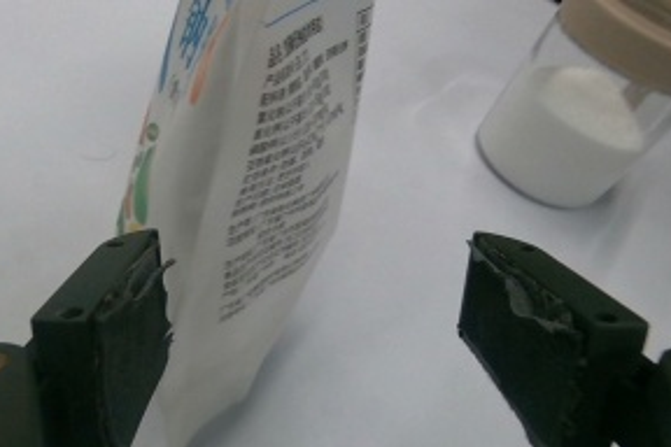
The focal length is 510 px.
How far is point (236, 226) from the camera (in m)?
0.104
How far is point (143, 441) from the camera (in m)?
0.155
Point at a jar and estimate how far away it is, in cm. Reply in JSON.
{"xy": [632, 57], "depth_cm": 21.2}
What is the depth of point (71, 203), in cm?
20.3
